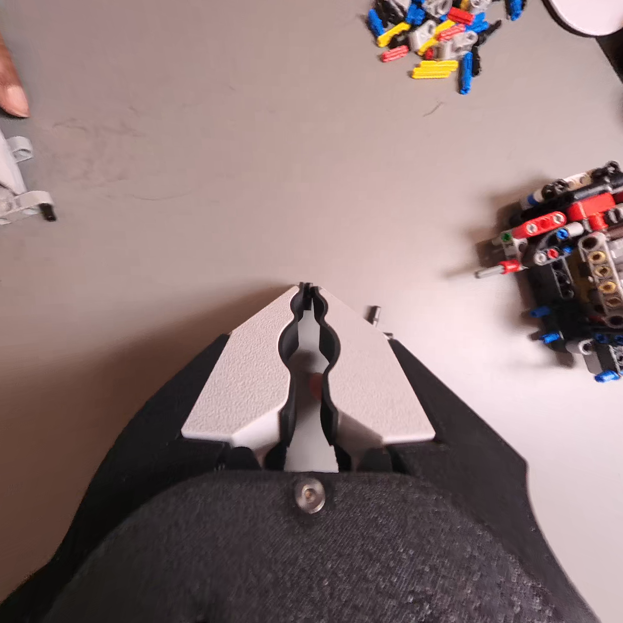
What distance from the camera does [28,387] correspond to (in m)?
0.14

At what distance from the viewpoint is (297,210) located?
159 mm

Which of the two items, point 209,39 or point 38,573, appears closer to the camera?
point 38,573

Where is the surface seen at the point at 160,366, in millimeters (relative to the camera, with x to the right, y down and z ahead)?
(-86, 31, 149)

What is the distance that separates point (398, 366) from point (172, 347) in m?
0.13

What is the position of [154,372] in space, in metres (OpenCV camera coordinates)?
(-0.089, 0.034, 0.149)

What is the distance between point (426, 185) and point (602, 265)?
0.10 metres

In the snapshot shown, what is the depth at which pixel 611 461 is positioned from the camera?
159mm

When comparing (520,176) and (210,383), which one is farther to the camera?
(520,176)

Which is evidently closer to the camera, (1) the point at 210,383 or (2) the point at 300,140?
(1) the point at 210,383

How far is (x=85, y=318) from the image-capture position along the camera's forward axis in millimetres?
148

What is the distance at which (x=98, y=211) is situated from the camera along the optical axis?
15.2 cm

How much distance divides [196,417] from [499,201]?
0.20 metres

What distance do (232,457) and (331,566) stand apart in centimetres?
2.8

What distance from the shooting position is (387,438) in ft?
0.21

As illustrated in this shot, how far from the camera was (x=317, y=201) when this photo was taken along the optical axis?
0.524ft

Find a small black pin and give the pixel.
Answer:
(306,289)

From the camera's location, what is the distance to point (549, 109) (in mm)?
170
